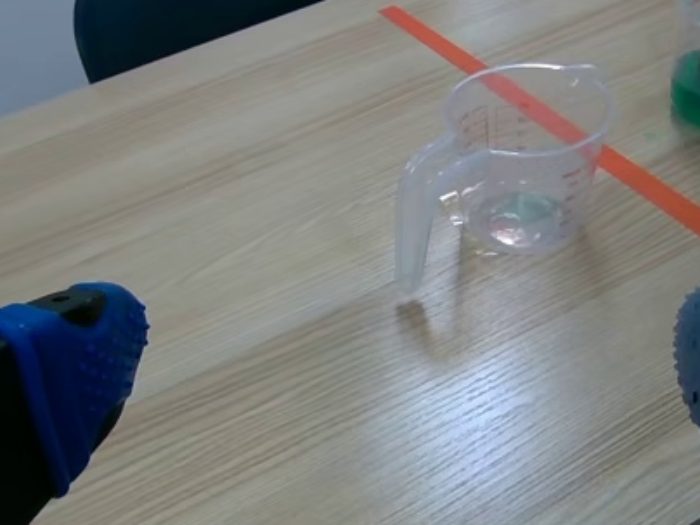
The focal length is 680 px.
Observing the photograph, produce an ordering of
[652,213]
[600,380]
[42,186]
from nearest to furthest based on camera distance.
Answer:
[600,380] < [652,213] < [42,186]

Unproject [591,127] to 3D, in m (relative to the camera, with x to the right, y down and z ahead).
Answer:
(0.138, -0.077, 0.389)

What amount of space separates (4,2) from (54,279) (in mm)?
670

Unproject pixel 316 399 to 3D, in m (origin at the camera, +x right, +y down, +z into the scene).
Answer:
(-0.018, 0.074, 0.363)

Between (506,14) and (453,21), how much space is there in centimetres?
5.0

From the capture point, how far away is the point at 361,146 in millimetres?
522

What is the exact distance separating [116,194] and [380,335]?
25.6cm

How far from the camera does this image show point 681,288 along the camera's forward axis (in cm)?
37.9

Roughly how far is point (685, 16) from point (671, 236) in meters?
0.146

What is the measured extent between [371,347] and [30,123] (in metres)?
0.422

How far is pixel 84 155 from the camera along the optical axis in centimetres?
57.2

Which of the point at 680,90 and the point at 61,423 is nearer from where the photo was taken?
the point at 61,423

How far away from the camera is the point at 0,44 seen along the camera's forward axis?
0.939 m

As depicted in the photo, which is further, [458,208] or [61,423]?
[458,208]

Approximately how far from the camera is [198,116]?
0.586 metres

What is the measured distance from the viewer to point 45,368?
0.089 m

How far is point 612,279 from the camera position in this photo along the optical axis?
0.391 metres

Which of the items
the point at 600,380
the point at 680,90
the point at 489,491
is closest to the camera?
the point at 489,491

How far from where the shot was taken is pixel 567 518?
0.977 ft

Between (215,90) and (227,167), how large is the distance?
120 millimetres

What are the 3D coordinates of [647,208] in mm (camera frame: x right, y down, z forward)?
(188, -34, 428)

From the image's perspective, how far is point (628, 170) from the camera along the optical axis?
1.491 feet
